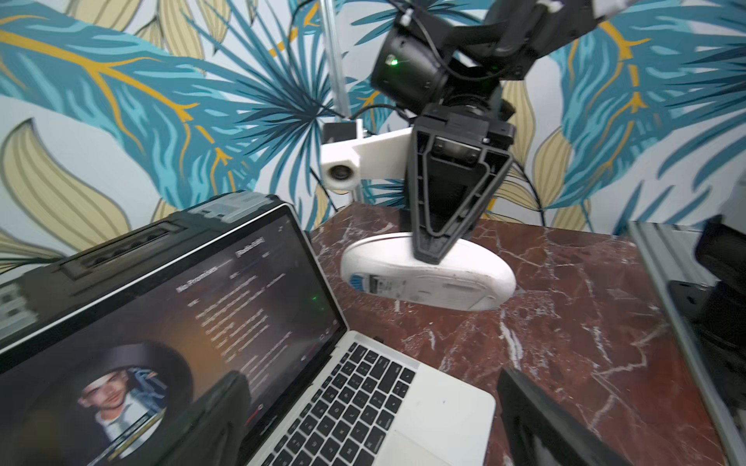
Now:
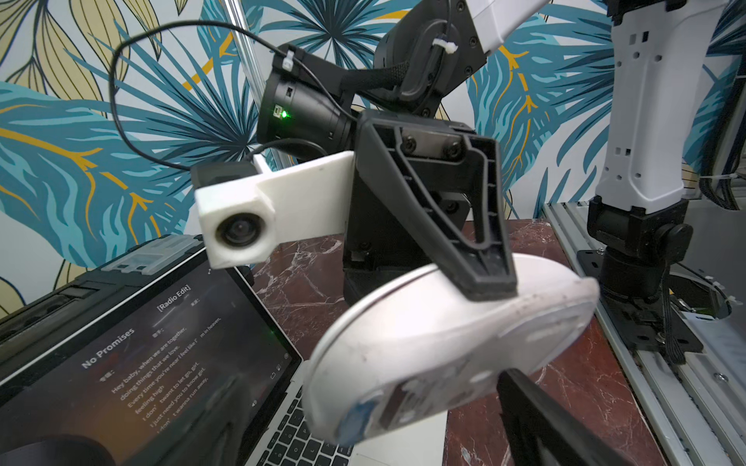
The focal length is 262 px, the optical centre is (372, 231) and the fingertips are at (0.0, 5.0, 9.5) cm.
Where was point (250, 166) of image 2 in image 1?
[353, 130]
